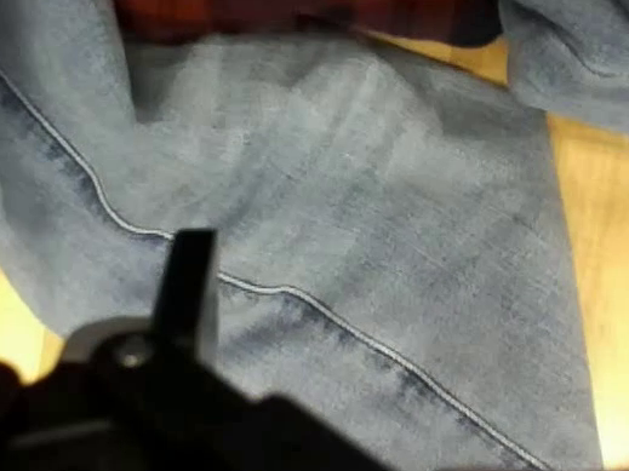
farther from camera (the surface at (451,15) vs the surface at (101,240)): The surface at (101,240).
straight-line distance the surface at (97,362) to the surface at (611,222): 303 millimetres.
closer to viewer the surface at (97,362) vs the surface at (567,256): The surface at (97,362).
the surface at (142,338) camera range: 116 millimetres.
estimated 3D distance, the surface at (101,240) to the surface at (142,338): 271 millimetres.
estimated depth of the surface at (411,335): 374 millimetres.
